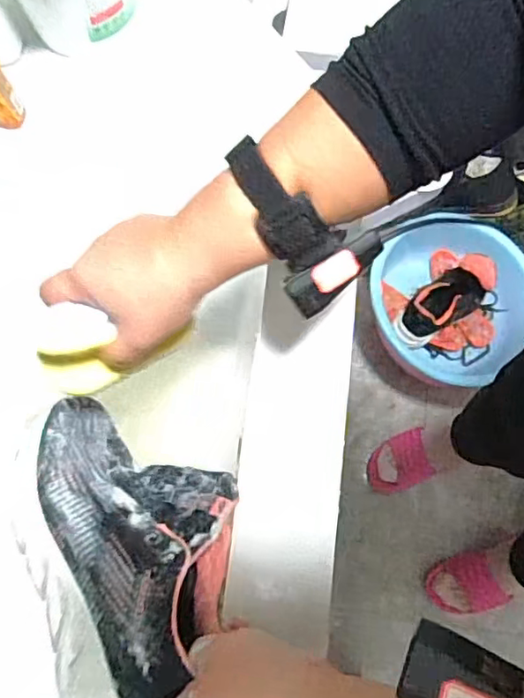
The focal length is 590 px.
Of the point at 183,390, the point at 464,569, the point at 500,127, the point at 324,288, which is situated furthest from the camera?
the point at 464,569

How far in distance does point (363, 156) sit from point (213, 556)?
0.31 metres

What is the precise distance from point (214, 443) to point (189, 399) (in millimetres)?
51

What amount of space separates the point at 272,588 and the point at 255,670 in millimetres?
100

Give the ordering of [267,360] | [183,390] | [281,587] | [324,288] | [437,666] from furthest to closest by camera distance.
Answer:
[183,390] → [267,360] → [281,587] → [324,288] → [437,666]

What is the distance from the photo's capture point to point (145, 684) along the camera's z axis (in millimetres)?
360

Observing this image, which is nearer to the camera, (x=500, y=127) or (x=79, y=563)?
(x=500, y=127)

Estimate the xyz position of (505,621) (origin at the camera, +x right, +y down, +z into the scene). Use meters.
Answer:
(0.477, 0.535, 1.153)

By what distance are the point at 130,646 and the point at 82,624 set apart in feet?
0.14

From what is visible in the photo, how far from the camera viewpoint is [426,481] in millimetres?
1201

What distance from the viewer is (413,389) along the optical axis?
1269 millimetres

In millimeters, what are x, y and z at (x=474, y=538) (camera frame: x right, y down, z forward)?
(440, 393, 1216)

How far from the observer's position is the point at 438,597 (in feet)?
3.80

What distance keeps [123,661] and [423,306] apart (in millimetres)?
941

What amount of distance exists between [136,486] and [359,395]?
2.880 ft

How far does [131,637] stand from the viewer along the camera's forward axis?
1.199 feet

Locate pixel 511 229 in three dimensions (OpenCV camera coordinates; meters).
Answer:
(0.538, -0.258, 1.248)

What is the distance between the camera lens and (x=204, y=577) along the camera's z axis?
17.44 inches

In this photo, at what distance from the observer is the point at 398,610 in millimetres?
1147

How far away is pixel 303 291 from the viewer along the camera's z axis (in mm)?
379

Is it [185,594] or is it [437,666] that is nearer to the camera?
[437,666]

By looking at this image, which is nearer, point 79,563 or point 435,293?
point 79,563

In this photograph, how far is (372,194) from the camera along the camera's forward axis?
336mm
